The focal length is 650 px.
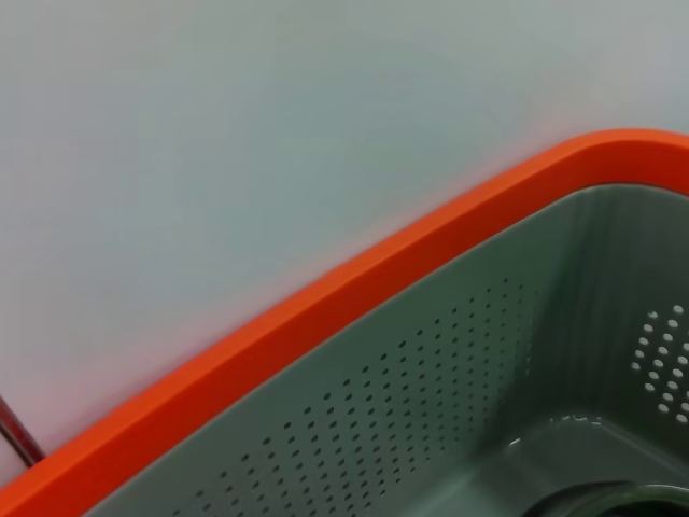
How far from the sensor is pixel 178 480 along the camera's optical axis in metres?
0.232

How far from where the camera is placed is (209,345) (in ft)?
0.737

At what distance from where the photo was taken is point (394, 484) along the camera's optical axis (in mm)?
338

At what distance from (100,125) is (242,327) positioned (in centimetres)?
8.8

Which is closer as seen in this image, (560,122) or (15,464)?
(15,464)

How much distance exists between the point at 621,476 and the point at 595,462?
14mm

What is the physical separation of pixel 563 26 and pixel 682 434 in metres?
0.231

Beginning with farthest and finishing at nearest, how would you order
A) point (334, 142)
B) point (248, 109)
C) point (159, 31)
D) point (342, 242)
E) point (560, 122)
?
point (560, 122) → point (342, 242) → point (334, 142) → point (248, 109) → point (159, 31)

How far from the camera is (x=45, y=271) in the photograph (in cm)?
17.5

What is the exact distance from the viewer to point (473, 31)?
219 millimetres

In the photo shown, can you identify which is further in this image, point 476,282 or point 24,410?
point 476,282

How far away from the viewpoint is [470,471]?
37.5cm

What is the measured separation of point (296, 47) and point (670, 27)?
19.0 cm

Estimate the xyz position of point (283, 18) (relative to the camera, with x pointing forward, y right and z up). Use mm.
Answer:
(176, -14, 65)

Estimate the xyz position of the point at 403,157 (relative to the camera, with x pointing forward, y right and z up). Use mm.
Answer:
(232, 23, 37)

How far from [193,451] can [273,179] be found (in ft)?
0.328

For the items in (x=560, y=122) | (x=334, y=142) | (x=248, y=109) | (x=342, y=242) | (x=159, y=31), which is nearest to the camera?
(x=159, y=31)

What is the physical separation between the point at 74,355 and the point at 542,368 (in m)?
0.255

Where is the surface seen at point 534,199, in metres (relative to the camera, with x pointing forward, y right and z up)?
(0.278, 0.083, 0.027)

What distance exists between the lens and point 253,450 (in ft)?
0.819

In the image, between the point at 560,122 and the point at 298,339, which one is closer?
the point at 298,339

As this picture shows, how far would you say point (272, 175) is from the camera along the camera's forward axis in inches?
7.95

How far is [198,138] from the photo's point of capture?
180 millimetres
